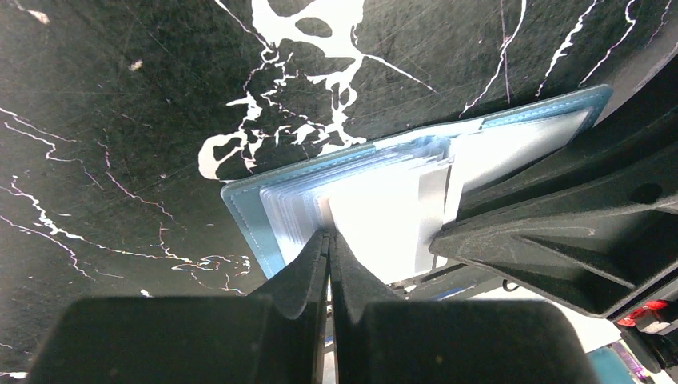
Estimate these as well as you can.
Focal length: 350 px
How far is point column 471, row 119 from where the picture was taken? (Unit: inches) 5.2
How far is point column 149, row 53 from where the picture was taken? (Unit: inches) 3.1
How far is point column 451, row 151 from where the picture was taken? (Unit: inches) 5.2
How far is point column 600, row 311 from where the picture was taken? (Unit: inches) 5.9
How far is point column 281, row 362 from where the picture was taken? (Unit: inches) 1.7
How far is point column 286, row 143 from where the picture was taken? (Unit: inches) 4.5
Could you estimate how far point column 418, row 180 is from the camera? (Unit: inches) 5.4
